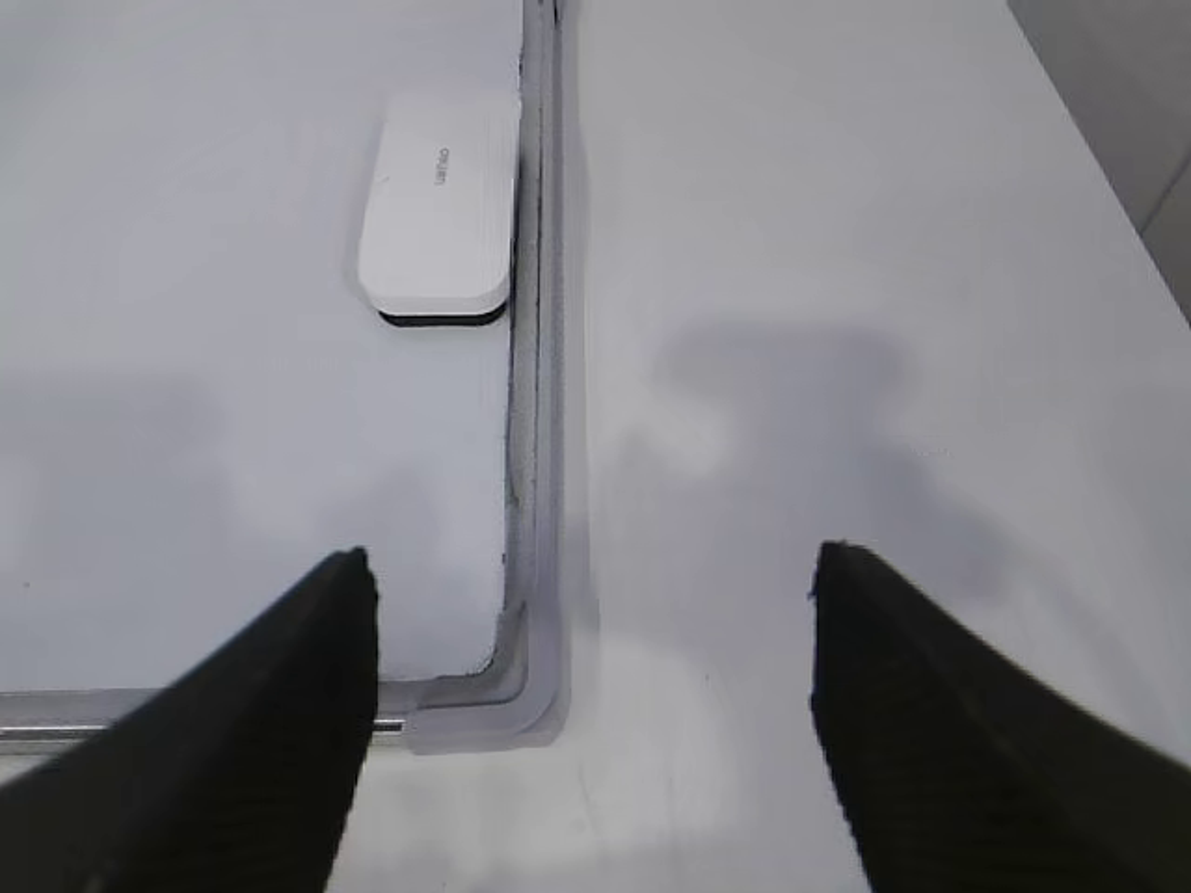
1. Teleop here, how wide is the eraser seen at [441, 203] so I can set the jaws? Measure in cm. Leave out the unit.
6.1
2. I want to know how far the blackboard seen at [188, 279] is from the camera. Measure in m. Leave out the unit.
0.391
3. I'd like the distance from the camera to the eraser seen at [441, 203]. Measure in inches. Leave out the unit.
14.9
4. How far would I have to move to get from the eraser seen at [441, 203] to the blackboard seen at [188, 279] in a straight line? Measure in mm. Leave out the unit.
114
